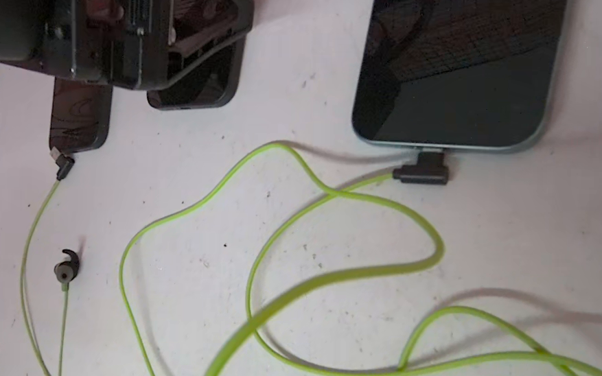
Q: Checking: how far is point (x=385, y=121) from my camera right now in cm? Roughly is fine. Spell it out.
A: twenty-one centimetres
Q: If I'm looking through this camera, how far away is point (x=9, y=224) in cm? Roughly is fine. Spell it out.
A: thirty-eight centimetres
Q: Compute the depth of point (x=381, y=232) in camera coordinates. [cm] Roughly is fine. Spell it out.
A: twenty-one centimetres
Q: At what distance from the camera does point (x=27, y=350) appear in cm? Roughly is fine. Spell it out.
A: thirty-three centimetres
